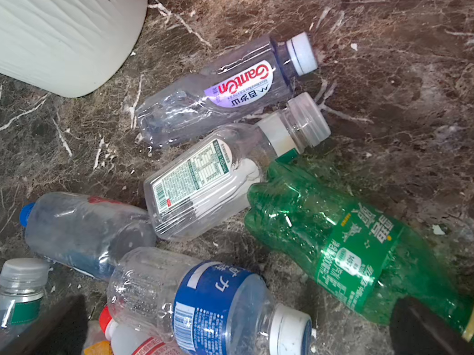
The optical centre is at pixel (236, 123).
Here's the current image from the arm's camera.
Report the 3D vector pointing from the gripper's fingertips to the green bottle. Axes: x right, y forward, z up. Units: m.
0.075, 0.084, -0.013
